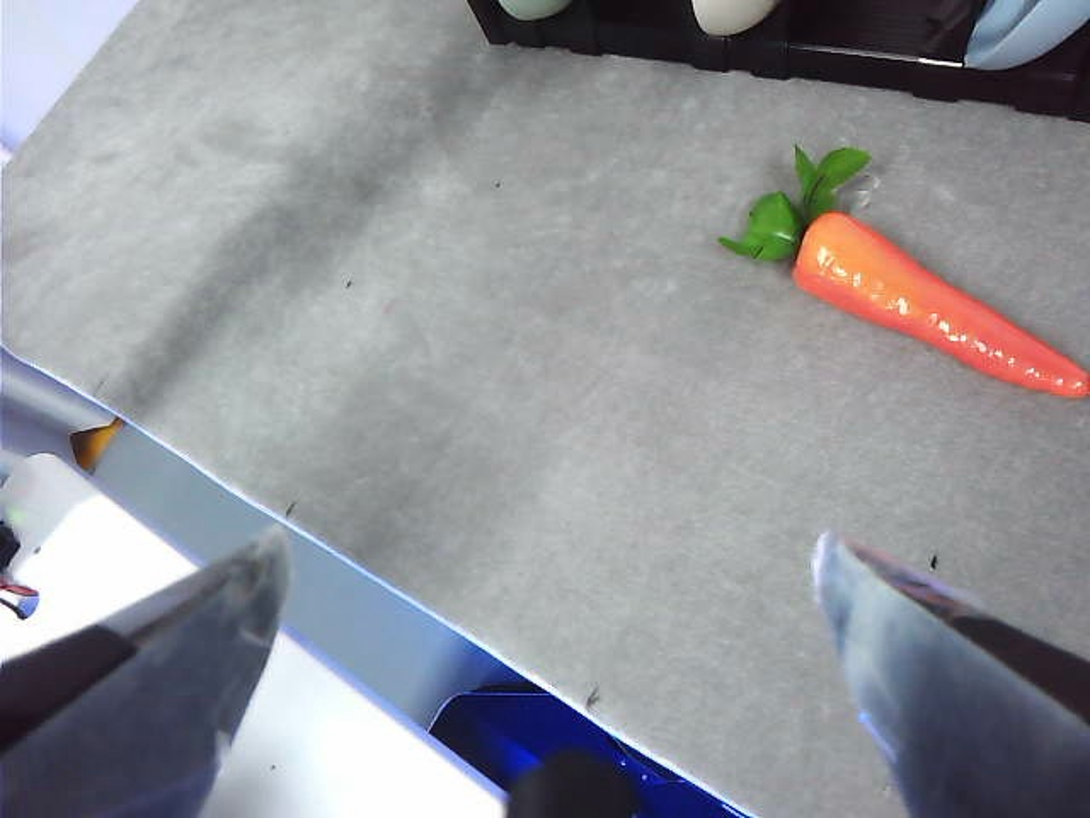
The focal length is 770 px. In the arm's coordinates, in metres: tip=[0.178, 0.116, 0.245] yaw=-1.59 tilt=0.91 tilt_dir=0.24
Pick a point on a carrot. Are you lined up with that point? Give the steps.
Carrot: pixel (849, 264)
Going straight down, the gripper lands at: (722, 720)
Gap right in the picture: about 0.082 m
Gap up in the picture: about 0.194 m
Picture right, in the arm's axes = (cos(yaw), sin(yaw)) = (cos(-1.59), sin(-1.59)) = (-0.019, -1.000)
Picture up, in the arm's axes = (-sin(yaw), cos(yaw)) = (1.000, -0.019)
Move = gap right * picture right + gap up * picture up = 0.082 * (-0.019, -1.000) + 0.194 * (1.000, -0.019) = (0.192, -0.086) m
New position = tip + move = (0.178, 0.116) + (0.192, -0.086) = (0.370, 0.030) m
Distance to move = sqrt(0.192^2 + (-0.086)^2) = 0.210 m
Lined up (within 0.02 m)? 0.210 >= 0.02, so no
